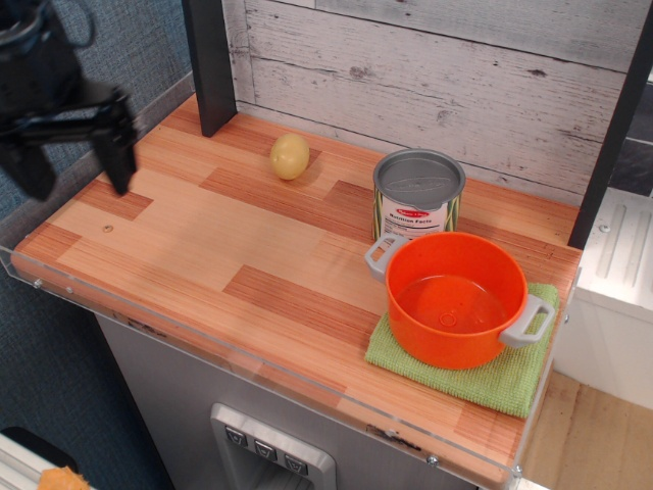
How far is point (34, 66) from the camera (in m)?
0.318
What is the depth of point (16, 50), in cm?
31.0
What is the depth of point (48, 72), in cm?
33.1
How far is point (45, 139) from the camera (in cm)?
36.0
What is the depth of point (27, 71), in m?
0.319
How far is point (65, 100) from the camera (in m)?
0.342
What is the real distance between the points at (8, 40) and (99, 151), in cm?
7.4
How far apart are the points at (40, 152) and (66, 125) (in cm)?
4.3
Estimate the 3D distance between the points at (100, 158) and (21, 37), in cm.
7.7
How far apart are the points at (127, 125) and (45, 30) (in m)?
0.063
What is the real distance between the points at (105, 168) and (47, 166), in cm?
5.8
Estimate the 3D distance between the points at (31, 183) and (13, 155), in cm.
2.1
